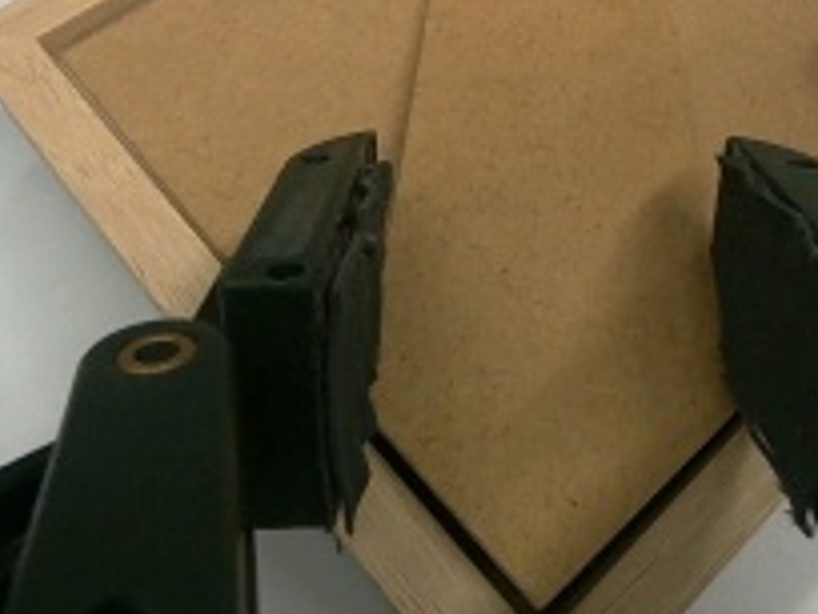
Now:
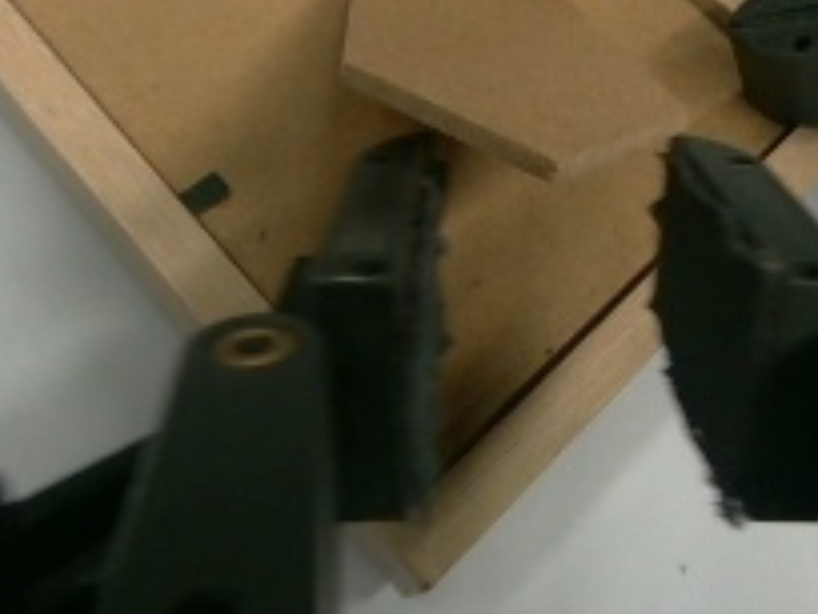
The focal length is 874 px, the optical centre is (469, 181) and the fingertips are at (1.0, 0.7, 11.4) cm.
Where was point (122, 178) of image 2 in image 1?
[158, 242]
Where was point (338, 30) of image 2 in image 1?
[412, 59]
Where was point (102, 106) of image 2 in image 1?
[143, 162]
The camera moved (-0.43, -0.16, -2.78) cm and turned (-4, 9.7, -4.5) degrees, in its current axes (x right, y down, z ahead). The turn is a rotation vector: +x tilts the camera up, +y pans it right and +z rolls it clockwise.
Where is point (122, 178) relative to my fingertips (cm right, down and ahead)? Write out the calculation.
Same point in image 1: (158, 242)
Lens distortion: small
Without the rotation = (158, 242) rotated by (4, -9.7, 4.5) degrees = (-22, 151)
Disparity in x = -22 - 122 = -144 px
Pixels from centre = -22 - 469 = -491 px
Depth = (focal length * move right - pixels from centre * move ahead) / disparity = (874 * (-0.43) - (-491) * (-2.78)) / (-144) = (-375.82 - 1364.98) / (-144) = -1740.8 / (-144) = 12.1 cm
Right of the camera = (x - centre x) * depth / focal length = (122 - 469) * 12.1 / 874 = -4.8 cm
Down from the camera = (y - centre y) * depth / focal length = (178 - 181) * 12.1 / 874 = 0.0 cm
From the fingertips = (right, down, depth) - fingertips = (-4.8, 0.0, 12.1) - (1.0, 0.7, 11.4) = (-5.8, -0.7, 0.7) cm
Would closing now pinch that exact spot? no
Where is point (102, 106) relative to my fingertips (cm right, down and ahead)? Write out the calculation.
Same point in image 1: (143, 162)
Lens distortion: small
Without the rotation = (143, 162) rotated by (4, -9.7, 4.5) degrees = (-36, 62)
Disparity in x = -36 - 102 = -138 px
Pixels from centre = -36 - 469 = -505 px
Depth = (focal length * move right - pixels from centre * move ahead) / disparity = (874 * (-0.43) - (-505) * (-2.78)) / (-138) = (-375.82 - 1403.9) / (-138) = -1779.72 / (-138) = 12.9 cm
Right of the camera = (x - centre x) * depth / focal length = (102 - 469) * 12.9 / 874 = -5.4 cm
Down from the camera = (y - centre y) * depth / focal length = (106 - 181) * 12.9 / 874 = -1.1 cm
From the fingertips = (right, down, depth) - fingertips = (-5.4, -1.1, 12.9) - (1.0, 0.7, 11.4) = (-6.4, -1.8, 1.5) cm
Would closing now pinch that exact spot? no
